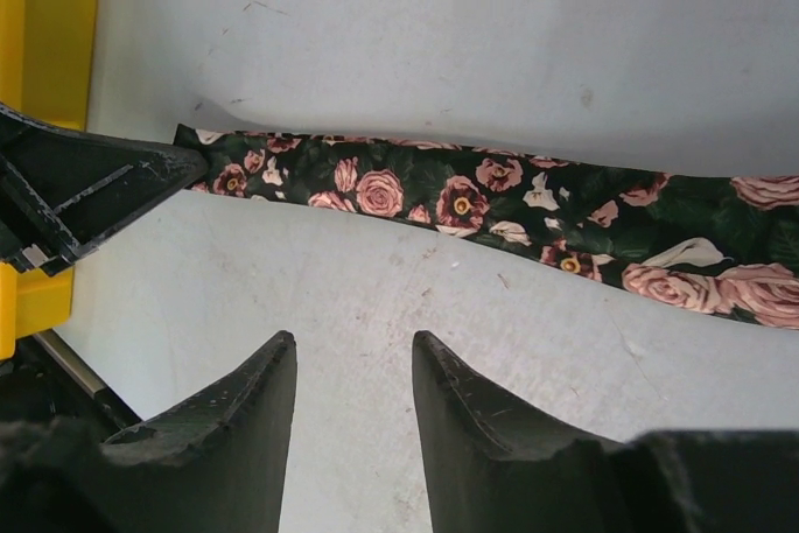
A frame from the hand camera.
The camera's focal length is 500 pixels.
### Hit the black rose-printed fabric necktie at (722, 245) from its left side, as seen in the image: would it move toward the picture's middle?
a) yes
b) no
b

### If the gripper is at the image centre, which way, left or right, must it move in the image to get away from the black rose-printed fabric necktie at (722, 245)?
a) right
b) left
b

